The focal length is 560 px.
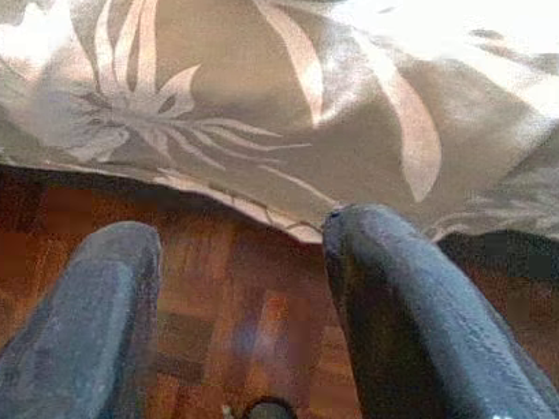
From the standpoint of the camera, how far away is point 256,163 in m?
0.350

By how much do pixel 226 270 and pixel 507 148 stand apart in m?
0.443

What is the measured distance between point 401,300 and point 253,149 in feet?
0.871

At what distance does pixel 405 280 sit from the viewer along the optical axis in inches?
2.88

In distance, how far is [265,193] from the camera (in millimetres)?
394

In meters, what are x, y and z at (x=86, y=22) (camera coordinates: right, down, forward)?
(-0.094, -0.091, 0.254)

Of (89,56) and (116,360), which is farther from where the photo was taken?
(89,56)

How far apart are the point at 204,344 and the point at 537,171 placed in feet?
1.539

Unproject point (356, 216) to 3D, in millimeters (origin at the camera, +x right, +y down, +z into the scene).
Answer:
(13, 1, 97)

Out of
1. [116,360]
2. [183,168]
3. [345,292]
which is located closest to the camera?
[116,360]

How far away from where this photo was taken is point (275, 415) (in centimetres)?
64.9

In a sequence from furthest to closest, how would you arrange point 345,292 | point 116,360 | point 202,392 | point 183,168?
1. point 202,392
2. point 183,168
3. point 345,292
4. point 116,360

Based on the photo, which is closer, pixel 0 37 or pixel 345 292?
pixel 345 292

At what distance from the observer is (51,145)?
0.373m

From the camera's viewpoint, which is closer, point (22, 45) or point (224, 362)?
point (22, 45)

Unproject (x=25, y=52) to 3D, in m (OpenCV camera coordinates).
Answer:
(-0.131, -0.081, 0.266)

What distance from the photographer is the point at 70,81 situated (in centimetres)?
28.1

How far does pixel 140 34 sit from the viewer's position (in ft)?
0.846

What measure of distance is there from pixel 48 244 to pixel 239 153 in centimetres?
46.3

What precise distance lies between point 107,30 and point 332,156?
0.140 metres

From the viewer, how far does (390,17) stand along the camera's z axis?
0.249 m

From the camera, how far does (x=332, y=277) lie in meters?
0.106

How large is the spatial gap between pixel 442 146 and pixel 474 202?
7.2 cm
